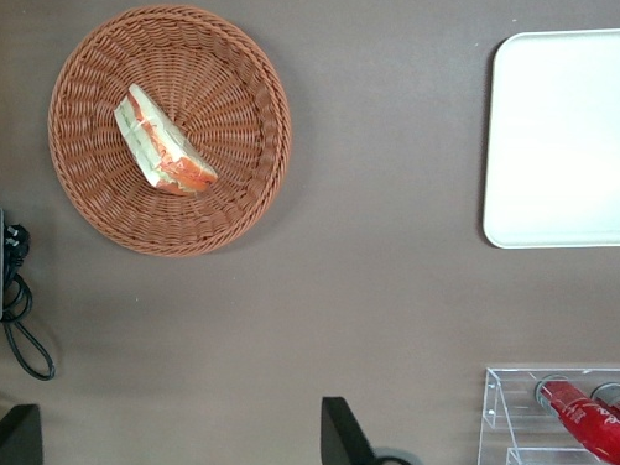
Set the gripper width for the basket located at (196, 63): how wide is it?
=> 11.3 in, roughly.
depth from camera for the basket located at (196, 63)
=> Looks like 23.2 in.
